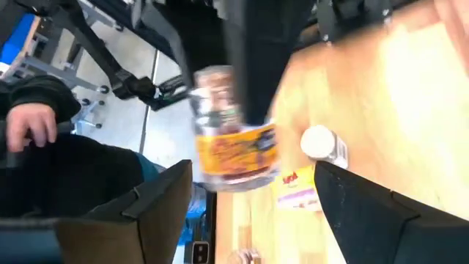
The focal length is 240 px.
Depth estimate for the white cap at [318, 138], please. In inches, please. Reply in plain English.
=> Roughly 13 inches.
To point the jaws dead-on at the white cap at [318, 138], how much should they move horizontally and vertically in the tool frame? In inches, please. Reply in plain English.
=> It's 4 inches right and 3 inches down in the gripper's frame.
